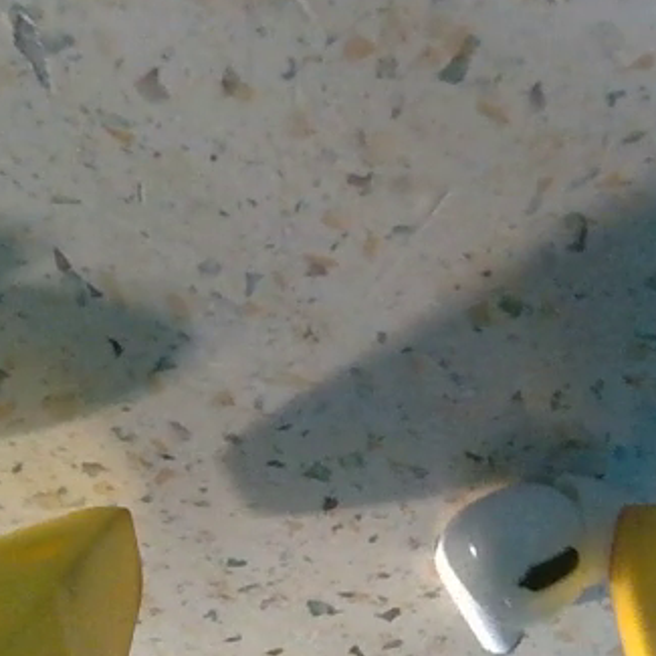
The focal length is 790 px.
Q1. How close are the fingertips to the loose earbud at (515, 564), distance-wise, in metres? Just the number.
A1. 0.016

